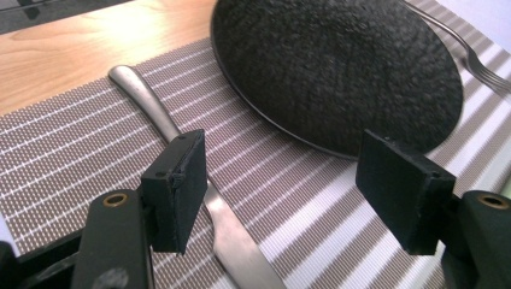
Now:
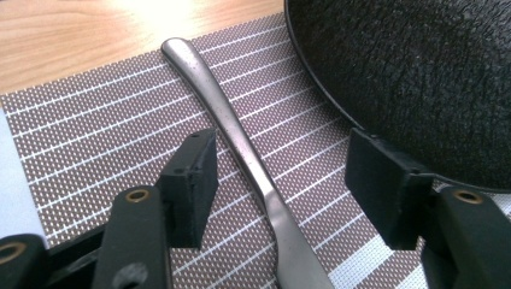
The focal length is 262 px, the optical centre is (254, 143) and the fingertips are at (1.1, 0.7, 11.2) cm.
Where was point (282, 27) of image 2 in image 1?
[209, 49]
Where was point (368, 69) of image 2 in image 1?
[287, 75]
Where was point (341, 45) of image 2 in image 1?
[263, 58]
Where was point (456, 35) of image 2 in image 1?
[364, 40]
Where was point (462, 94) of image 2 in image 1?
[368, 88]
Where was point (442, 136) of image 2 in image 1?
[350, 124]
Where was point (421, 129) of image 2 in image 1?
[331, 120]
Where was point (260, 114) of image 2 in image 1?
[196, 123]
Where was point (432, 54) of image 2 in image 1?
[343, 58]
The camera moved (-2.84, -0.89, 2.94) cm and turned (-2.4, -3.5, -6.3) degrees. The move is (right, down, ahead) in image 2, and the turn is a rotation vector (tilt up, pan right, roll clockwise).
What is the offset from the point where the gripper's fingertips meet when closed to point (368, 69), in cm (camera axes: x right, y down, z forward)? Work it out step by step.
Same point in image 1: (287, 75)
Lens distortion: small
Corrected for the turn = (287, 75) rotated by (2.4, 3.5, 6.3) degrees = (312, 67)
Shift in x = 312 − 368 = -56 px
Pixels from centre = 312 − 254 = 58 px
Depth = (focal length × move right − pixels from centre × move ahead) / shift = (262 × (-2.84) − 58 × 2.94) / (-56) = (-744.08 − 170.52) / (-56) = -914.6 / (-56) = 16.3 cm
Right of the camera = (x − centre x) × depth / focal length = (368 − 254) × 16.3 / 262 = 7.1 cm
Down from the camera = (y − centre y) × depth / focal length = (69 − 143) × 16.3 / 262 = -4.6 cm
From the fingertips = (right, down, depth) − fingertips = (7.1, -4.6, 16.3) − (1.1, 0.7, 11.2) = (6.0, -5.3, 5.1) cm
Between the fingers? no
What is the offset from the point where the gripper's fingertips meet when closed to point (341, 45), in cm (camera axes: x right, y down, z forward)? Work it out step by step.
Same point in image 1: (263, 58)
Lens distortion: small
Corrected for the turn = (263, 58) rotated by (2.4, 3.5, 6.3) degrees = (289, 48)
Shift in x = 289 − 341 = -52 px
Pixels from centre = 289 − 254 = 35 px
Depth = (focal length × move right − pixels from centre × move ahead) / shift = (262 × (-2.84) − 35 × 2.94) / (-52) = (-744.08 − 102.9) / (-52) = -846.98 / (-52) = 16.3 cm
Right of the camera = (x − centre x) × depth / focal length = (341 − 254) × 16.3 / 262 = 5.4 cm
Down from the camera = (y − centre y) × depth / focal length = (45 − 143) × 16.3 / 262 = -6.1 cm
From the fingertips = (right, down, depth) − fingertips = (5.4, -6.1, 16.3) − (1.1, 0.7, 11.2) = (4.3, -6.8, 5.1) cm
Between the fingers? no
